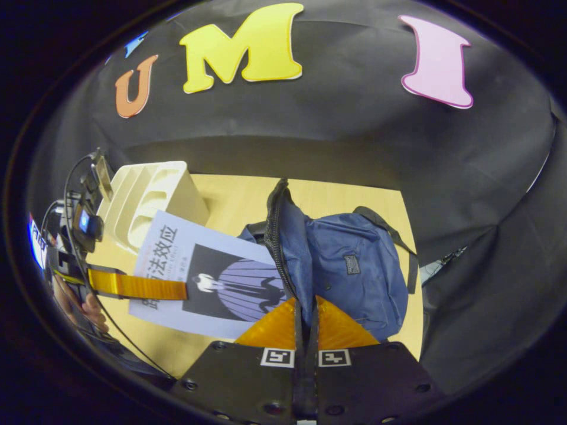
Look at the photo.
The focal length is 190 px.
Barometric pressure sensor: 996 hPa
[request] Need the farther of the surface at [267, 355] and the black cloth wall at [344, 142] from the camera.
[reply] black cloth wall at [344, 142]
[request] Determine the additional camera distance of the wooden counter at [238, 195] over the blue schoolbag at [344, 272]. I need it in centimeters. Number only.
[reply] 24.2
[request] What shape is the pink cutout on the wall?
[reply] A capital letter I
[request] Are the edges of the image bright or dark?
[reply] The edges are dark, with a black border around the round fisheye view.
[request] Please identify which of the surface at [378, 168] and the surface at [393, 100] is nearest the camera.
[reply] surface at [393, 100]
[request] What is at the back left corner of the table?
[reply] It is a cream-coloured organizer with several compartments.
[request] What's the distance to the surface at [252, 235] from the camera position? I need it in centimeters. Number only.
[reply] 44.6
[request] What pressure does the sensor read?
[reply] 996 hPa
